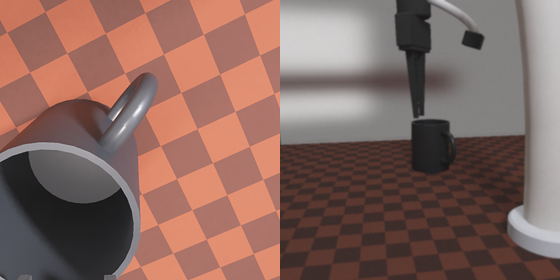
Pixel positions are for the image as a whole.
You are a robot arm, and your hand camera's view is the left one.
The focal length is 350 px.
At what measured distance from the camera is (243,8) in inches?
8.35

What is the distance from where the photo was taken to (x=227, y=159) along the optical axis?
241 mm

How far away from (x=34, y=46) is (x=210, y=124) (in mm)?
123

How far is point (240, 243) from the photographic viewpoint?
0.855 ft

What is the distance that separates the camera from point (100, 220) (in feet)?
0.708

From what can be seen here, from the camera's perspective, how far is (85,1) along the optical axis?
20.9cm

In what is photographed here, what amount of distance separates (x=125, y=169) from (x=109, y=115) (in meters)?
0.056

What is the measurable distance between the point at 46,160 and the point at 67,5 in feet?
0.326

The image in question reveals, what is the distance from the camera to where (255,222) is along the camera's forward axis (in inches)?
10.06

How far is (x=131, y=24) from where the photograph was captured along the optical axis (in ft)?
0.700

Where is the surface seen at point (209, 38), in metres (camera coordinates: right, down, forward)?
(0.043, -0.063, 0.217)

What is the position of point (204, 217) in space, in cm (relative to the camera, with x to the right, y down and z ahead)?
(4.7, 5.6, 25.4)

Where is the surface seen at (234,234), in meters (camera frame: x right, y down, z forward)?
(0.070, 0.070, 0.258)

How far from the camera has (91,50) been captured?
21.7 centimetres

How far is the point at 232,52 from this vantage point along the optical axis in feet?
0.720
